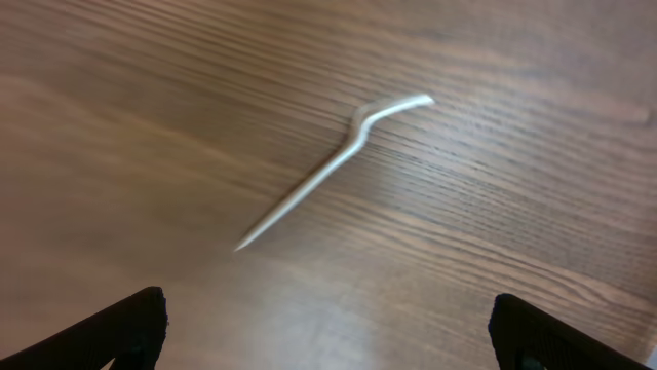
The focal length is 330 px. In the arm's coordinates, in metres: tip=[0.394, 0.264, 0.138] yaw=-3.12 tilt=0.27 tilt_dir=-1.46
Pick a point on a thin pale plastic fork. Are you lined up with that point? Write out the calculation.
Thin pale plastic fork: pixel (382, 108)
Going straight down, the gripper lands at: (333, 195)
Gap right in the picture ≈ 0.032 m
Gap up in the picture ≈ 0.061 m
Picture right, in the arm's axes = (cos(yaw), sin(yaw)) = (cos(-3.12), sin(-3.12)) = (-1.000, -0.022)
Picture up, in the arm's axes = (-sin(yaw), cos(yaw)) = (0.022, -1.000)
Move = gap right * picture right + gap up * picture up = 0.032 * (-1.000, -0.022) + 0.061 * (0.022, -1.000) = (-0.031, -0.062) m
Goal = tip + move = (0.394, 0.264) + (-0.031, -0.062) = (0.363, 0.202) m
Distance to move = sqrt((-0.031)^2 + (-0.062)^2) = 0.069 m
Lined up (within 0.02 m)? 0.069 >= 0.02, so no
